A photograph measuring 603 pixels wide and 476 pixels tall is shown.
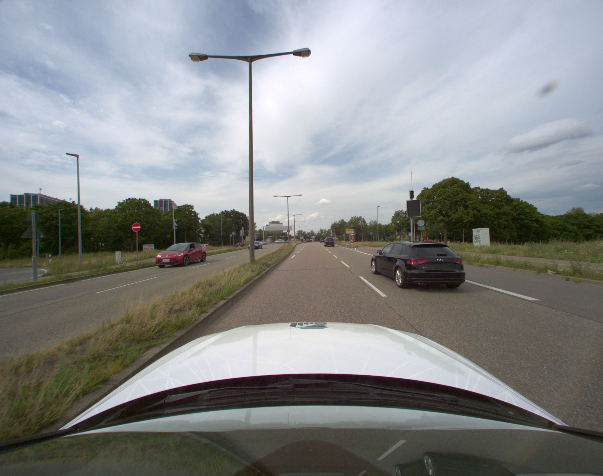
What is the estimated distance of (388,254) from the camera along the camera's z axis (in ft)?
26.2

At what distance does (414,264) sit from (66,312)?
8.53 metres

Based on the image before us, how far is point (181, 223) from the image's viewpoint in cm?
5464

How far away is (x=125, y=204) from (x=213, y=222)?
908 inches

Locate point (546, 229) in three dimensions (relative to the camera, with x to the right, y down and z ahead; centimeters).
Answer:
(6021, -179, 5640)

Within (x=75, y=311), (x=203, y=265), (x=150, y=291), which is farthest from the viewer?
(x=203, y=265)

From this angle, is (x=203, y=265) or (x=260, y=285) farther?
(x=203, y=265)

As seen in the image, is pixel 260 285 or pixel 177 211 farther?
pixel 177 211

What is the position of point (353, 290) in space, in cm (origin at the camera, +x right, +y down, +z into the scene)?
(137, 153, 646)

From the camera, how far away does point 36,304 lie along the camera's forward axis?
6.38 meters

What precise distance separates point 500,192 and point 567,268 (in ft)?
148

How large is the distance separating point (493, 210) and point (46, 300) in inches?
1907

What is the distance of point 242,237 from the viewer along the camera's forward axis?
6951 cm

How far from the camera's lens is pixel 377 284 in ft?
23.6

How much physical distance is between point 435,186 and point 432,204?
4170 mm

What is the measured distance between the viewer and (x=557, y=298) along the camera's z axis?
18.0 feet

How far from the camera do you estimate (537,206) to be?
189 feet

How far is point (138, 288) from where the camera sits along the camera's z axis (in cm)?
786

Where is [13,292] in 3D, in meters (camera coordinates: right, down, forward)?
(-10.79, 2.03, 8.34)

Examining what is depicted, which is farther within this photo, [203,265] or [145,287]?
[203,265]

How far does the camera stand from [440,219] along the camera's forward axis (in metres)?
37.9

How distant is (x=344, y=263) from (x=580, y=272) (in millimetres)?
9155

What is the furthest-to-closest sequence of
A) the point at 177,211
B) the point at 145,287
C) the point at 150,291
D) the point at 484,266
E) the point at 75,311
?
the point at 177,211 > the point at 484,266 > the point at 145,287 > the point at 150,291 > the point at 75,311
